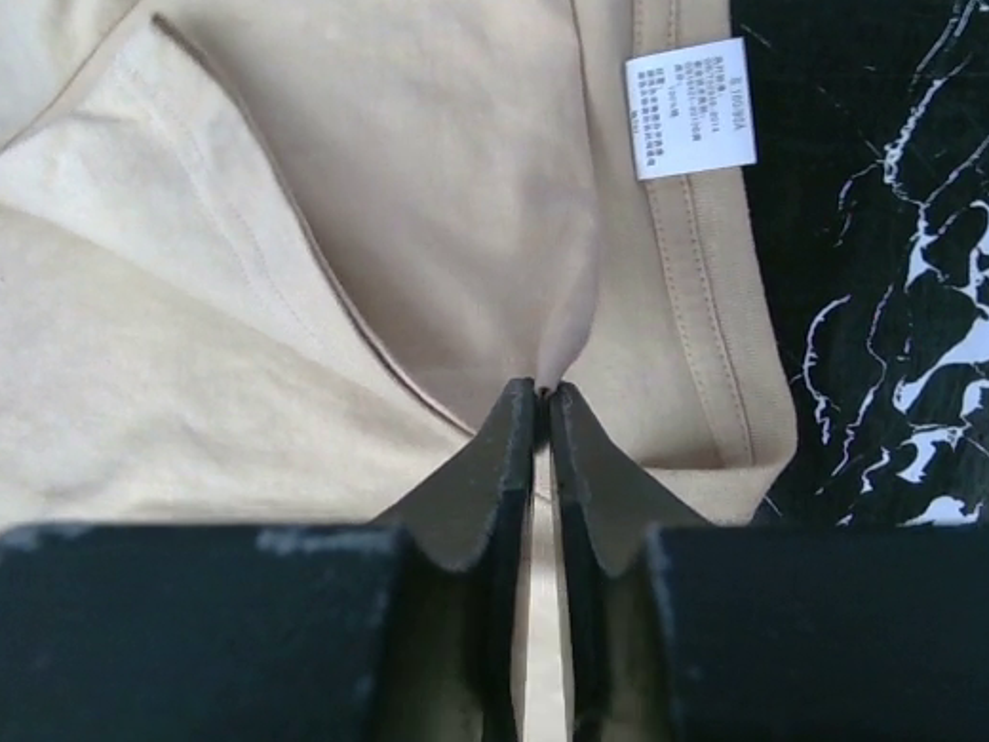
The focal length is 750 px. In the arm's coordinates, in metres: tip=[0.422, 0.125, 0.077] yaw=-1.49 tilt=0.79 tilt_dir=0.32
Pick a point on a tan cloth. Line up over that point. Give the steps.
Tan cloth: at (421, 16)
Going straight down, the gripper lands at: (593, 349)
Offset right in the image ≈ -0.045 m
Offset up in the image ≈ 0.090 m
Image right, in the arm's axes = (cos(yaw), sin(yaw)) = (cos(-1.49), sin(-1.49)) = (0.081, -0.997)
Image up, in the arm's axes = (-sin(yaw), cos(yaw)) = (0.997, 0.081)
Move = offset right × image right + offset up × image up = -0.045 × (0.081, -0.997) + 0.090 × (0.997, 0.081) = (0.086, 0.052) m
New position = tip + move = (0.422, 0.125) + (0.086, 0.052) = (0.508, 0.177) m
Length of the move = √(0.086² + 0.052²) = 0.100 m
Lined up already (within 0.02 m)? 0.100 ≥ 0.02, so no
